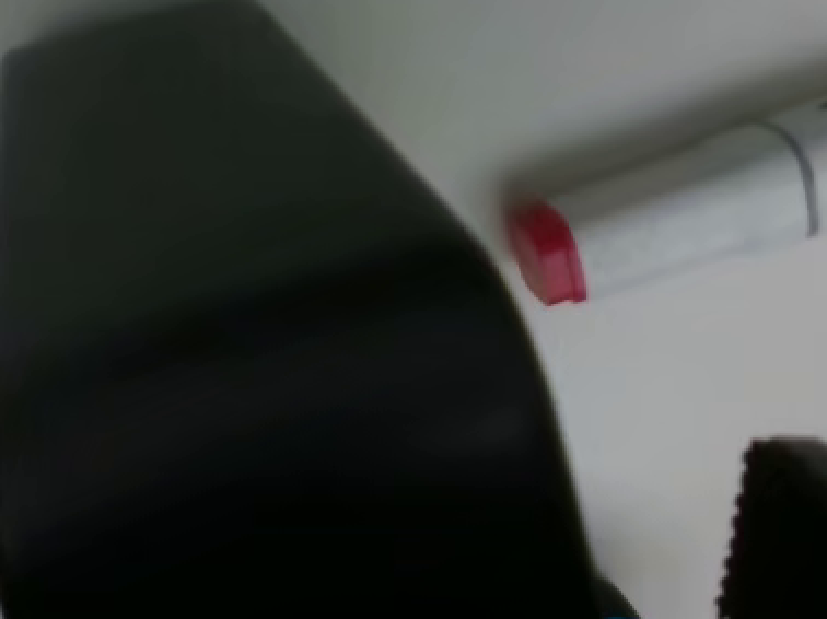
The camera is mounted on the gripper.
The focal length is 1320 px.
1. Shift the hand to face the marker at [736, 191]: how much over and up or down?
right by 0.06 m, up by 0.00 m
